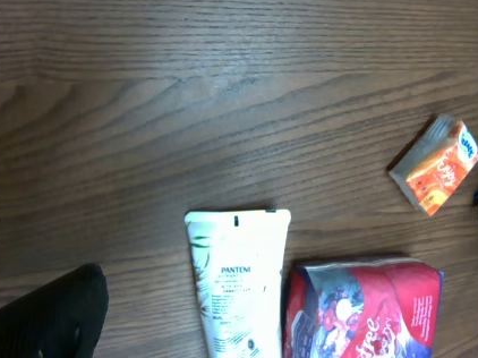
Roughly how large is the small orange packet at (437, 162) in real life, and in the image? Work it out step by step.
Real size ≈ 7.5 cm
Edges: (408, 196), (467, 129)
Size in the image = sqrt((467 - 408)^2 + (196 - 129)^2) = 89 px
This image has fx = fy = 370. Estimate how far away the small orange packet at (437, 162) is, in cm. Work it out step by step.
Distance from the camera = focal length * real size / size in the image = 370 * 7.5 / 89 = 31.2 cm
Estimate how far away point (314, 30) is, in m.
0.28
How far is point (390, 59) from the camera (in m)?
0.31
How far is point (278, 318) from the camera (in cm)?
28.4
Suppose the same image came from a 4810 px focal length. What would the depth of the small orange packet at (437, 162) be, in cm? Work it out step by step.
Distance from the camera = focal length * real size / size in the image = 4810 * 7.5 / 89 = 405.3 cm
